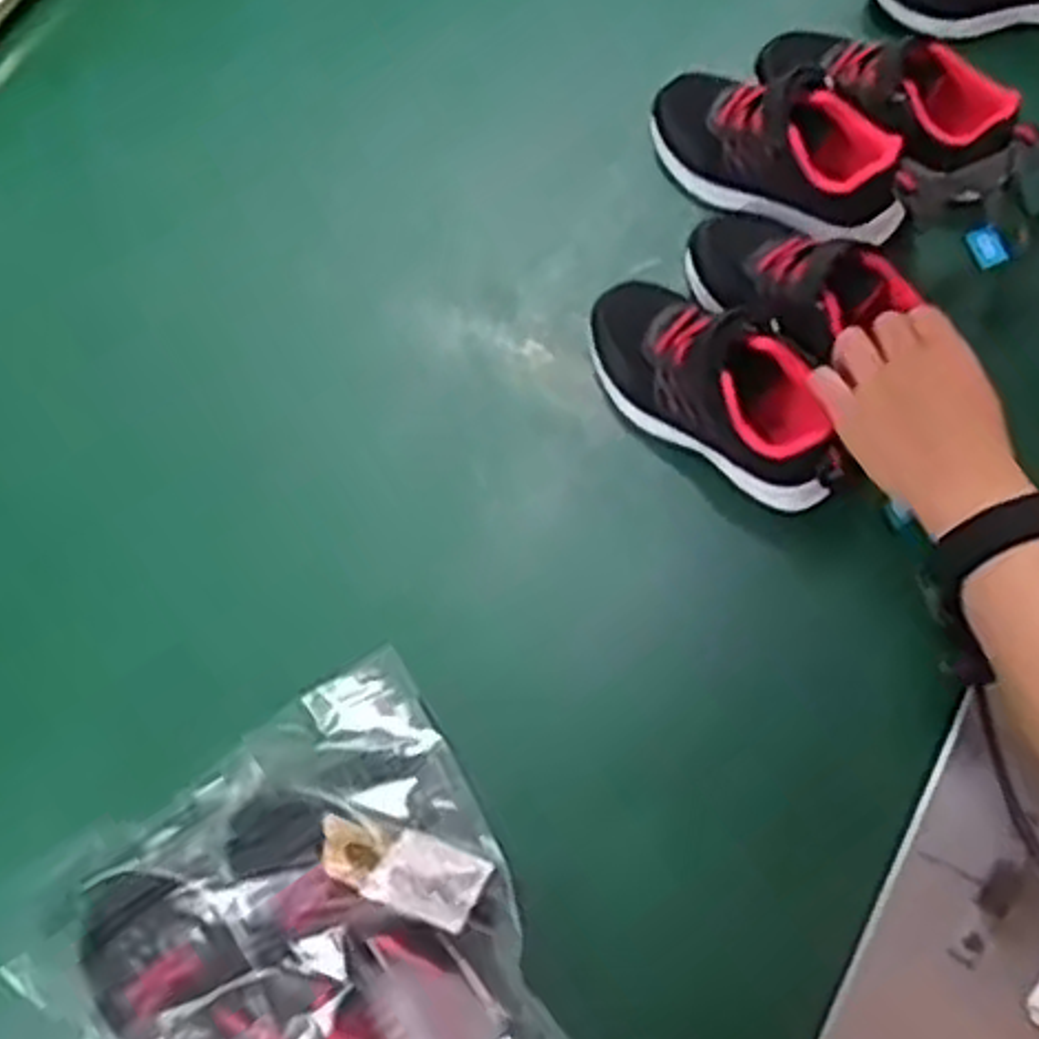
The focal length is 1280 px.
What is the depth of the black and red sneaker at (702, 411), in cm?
73.3
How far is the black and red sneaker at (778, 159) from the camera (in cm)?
80.3
